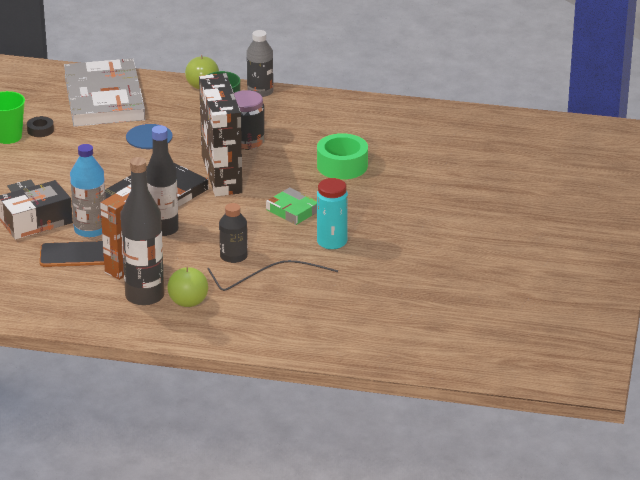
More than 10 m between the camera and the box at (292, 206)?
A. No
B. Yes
A
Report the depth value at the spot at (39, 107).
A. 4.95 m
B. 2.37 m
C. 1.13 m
A
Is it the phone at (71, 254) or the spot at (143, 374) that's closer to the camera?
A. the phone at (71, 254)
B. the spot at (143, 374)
A
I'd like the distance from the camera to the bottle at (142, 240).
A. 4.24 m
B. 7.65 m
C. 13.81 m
A
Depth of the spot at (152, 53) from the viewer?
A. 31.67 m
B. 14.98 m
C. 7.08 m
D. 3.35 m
C
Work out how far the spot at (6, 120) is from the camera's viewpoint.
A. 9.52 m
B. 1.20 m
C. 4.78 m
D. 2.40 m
C
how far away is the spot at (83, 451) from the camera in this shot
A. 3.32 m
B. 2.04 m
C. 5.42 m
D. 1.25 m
C
